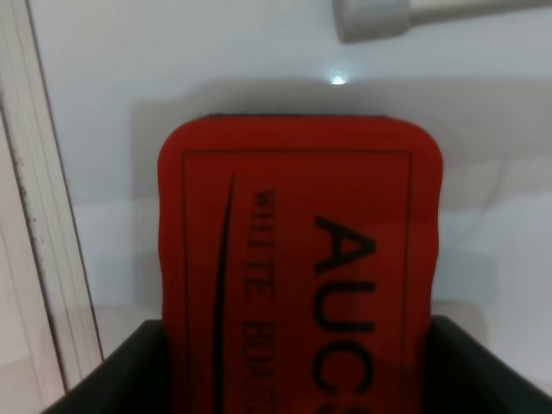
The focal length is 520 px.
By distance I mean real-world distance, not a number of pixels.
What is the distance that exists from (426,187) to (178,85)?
2.01 inches

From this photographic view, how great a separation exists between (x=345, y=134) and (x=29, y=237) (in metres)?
0.067

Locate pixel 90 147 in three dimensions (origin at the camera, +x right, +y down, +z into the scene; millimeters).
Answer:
(-37, -11, 105)

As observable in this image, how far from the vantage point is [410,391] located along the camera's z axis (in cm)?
9.7

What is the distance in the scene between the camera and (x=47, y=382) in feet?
0.372

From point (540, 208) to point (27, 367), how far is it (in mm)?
112

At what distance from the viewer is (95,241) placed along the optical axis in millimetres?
109

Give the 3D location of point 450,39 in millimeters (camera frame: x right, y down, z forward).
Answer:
(34, -32, 102)

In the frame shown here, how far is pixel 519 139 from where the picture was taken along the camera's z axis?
0.347 feet

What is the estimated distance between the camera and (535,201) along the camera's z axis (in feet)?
0.355

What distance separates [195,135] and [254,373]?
0.044m

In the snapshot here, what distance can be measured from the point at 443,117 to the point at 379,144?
0.071 feet

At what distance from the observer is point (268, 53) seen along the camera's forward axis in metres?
0.103

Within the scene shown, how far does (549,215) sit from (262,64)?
0.066 metres

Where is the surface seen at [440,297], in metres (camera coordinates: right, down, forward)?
(0.035, 0.020, 0.112)

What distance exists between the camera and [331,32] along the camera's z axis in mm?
102

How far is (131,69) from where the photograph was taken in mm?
103

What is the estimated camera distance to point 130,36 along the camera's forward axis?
0.334 ft
